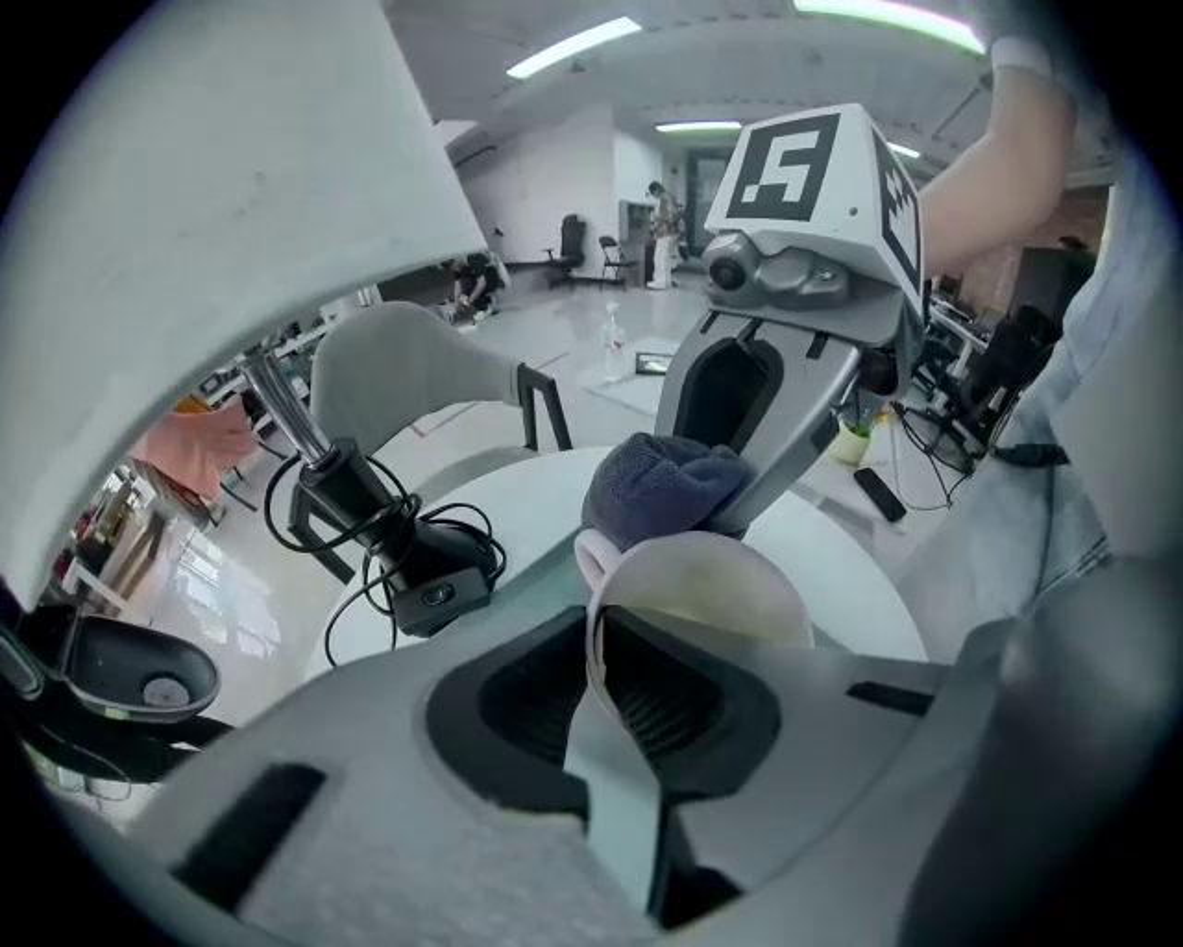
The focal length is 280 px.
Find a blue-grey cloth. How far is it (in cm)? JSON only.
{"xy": [655, 489], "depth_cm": 9.4}
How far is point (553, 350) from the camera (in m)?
2.224
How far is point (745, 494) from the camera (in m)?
0.106
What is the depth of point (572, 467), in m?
0.280
